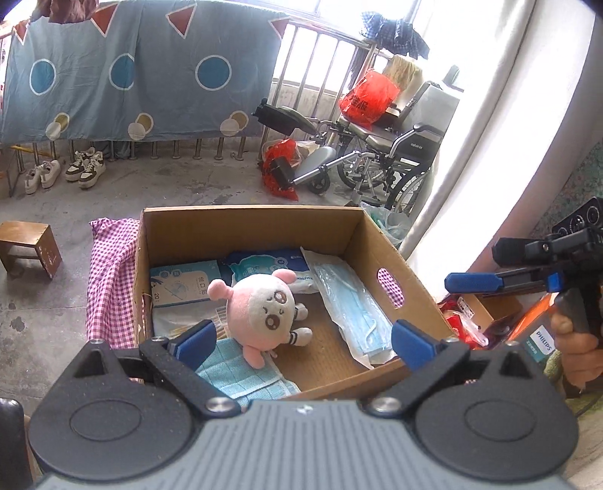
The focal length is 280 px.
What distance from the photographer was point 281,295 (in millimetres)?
354

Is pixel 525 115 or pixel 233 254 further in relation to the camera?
pixel 525 115

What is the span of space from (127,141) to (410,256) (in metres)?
1.803

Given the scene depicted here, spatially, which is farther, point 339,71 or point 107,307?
point 339,71

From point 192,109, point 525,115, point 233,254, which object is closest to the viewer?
point 233,254

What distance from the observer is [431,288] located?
1224 mm

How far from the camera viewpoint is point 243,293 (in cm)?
33.7

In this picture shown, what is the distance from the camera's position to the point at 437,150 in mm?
1305

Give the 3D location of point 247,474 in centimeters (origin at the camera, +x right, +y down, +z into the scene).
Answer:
(-1.0, 3.9, 3.9)

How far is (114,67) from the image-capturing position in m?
1.016

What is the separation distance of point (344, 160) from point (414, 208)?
440 millimetres

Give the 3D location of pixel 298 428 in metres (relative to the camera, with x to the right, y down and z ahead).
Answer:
(-0.001, 0.037, 0.053)

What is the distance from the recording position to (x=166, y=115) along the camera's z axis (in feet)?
4.573

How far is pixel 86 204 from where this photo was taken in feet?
3.686

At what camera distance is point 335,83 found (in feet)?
5.550

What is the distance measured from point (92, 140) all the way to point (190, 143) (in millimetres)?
678

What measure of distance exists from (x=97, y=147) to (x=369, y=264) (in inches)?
70.07
